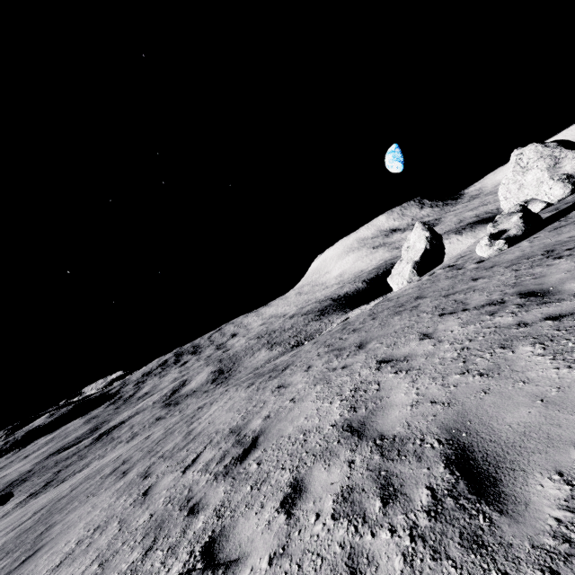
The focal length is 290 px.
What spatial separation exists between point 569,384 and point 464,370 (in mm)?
1252

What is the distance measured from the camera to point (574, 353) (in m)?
2.97

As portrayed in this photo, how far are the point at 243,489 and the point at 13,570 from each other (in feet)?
20.2

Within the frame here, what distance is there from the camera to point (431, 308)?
8008 millimetres

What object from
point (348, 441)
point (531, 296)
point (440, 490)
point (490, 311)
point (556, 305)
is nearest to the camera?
point (440, 490)

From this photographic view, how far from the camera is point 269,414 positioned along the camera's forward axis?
6742 mm

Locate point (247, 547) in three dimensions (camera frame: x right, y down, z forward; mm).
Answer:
(-399, 2596, 2869)

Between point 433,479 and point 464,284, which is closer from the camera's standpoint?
point 433,479

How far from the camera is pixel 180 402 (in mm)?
75812

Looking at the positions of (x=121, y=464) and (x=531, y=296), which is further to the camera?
(x=121, y=464)

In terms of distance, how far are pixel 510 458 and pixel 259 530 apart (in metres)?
2.50

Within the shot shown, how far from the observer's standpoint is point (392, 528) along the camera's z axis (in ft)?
7.19

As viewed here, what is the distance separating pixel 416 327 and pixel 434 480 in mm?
4941

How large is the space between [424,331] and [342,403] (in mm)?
2680

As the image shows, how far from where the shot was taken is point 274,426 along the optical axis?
19.1 feet

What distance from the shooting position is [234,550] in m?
2.94

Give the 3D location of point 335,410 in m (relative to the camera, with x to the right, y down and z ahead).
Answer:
(0.82, 2.09, 4.89)

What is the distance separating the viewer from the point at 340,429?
418 cm

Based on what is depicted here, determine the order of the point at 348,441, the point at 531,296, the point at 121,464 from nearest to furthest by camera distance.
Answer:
the point at 348,441
the point at 531,296
the point at 121,464

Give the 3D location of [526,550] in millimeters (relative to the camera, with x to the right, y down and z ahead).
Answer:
(1335, 1471, 1609)

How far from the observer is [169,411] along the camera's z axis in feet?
226

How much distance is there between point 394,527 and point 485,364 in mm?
2432
